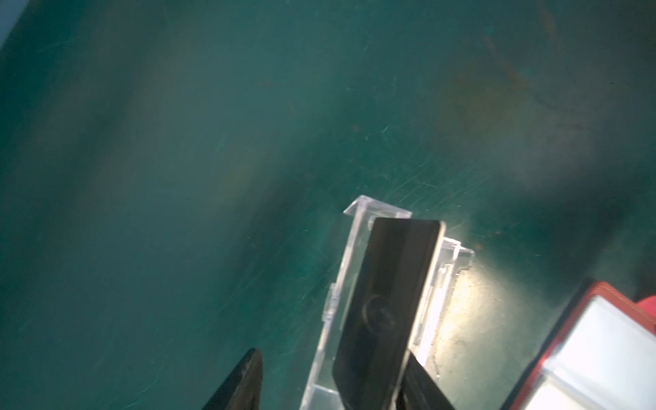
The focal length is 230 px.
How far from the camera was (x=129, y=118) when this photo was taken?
0.194 m

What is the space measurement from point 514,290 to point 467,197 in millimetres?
83

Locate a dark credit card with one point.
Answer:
(390,301)

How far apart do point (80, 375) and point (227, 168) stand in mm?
210

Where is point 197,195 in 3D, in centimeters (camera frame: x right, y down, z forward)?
(-10.7, -1.8, 19.4)

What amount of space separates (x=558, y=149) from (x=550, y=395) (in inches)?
7.62

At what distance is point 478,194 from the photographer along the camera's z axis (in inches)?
7.57

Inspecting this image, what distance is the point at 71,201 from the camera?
0.195 meters

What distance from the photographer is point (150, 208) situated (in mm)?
194

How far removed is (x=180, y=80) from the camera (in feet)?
0.635

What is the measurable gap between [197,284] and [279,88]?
17.0cm

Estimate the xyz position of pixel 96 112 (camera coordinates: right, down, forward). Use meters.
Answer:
(-0.193, -0.084, 0.194)

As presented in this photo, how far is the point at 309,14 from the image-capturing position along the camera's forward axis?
19.3cm

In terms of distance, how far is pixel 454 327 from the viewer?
0.193 m

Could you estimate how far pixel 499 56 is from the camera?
0.192 metres
